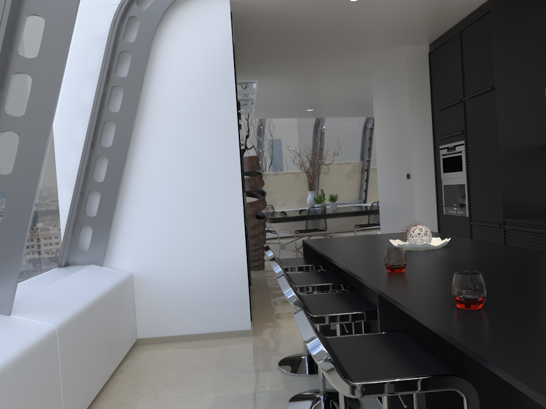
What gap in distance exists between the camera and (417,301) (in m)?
1.55

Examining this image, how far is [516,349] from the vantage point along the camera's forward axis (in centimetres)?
107

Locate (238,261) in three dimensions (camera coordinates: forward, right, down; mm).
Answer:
(4100, -298, 497)

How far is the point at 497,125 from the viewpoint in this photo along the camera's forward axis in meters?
4.37

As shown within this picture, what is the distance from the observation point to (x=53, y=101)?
2356 mm

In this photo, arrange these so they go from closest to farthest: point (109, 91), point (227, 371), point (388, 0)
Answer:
point (227, 371)
point (109, 91)
point (388, 0)

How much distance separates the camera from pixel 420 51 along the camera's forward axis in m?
5.73

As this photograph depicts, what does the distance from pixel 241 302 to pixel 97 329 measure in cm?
137

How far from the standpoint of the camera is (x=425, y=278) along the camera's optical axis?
74.9 inches

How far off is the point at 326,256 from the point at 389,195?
423 centimetres

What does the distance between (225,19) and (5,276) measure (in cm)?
273

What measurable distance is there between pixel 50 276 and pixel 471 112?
417 centimetres

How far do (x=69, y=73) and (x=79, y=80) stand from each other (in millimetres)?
200

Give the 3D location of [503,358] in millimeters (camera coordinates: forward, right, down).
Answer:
(1017, 496, 332)

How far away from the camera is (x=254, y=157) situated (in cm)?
748

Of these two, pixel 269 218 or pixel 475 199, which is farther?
pixel 269 218

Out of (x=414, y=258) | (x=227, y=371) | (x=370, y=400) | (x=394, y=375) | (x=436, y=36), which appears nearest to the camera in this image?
(x=394, y=375)

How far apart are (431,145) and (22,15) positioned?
4.68 metres

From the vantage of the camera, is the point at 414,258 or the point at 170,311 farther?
the point at 170,311

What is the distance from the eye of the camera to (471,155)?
4.89 meters

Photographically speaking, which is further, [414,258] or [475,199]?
[475,199]

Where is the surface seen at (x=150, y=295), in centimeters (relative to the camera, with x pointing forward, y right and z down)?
(406, -105, 78)

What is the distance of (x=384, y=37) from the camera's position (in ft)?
17.5
